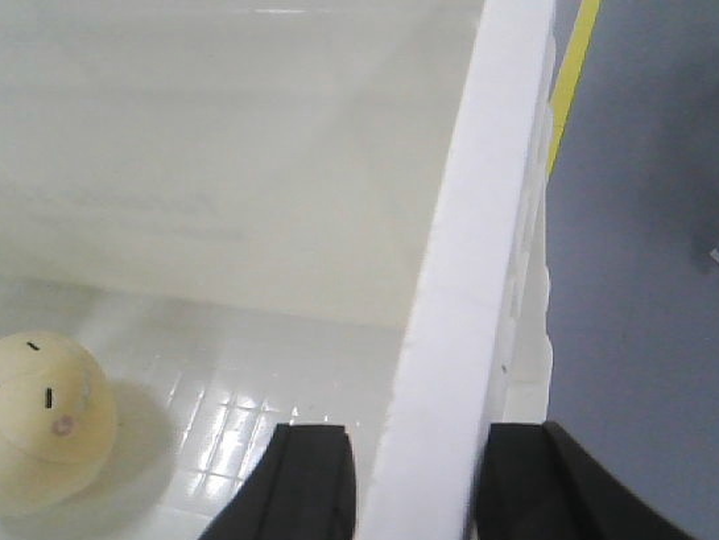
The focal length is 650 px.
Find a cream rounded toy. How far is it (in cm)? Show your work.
Position in the image: (54, 403)
Edges: (56, 334), (56, 501)
Apparent size = 501 - 334 = 167 px
Actual size ≈ 7.7 cm
Distance = focal length * actual size / apparent size = 650 * 7.7 / 167 = 30.0 cm
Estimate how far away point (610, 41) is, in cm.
180.5
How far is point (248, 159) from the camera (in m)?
0.254
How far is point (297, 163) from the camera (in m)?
0.251
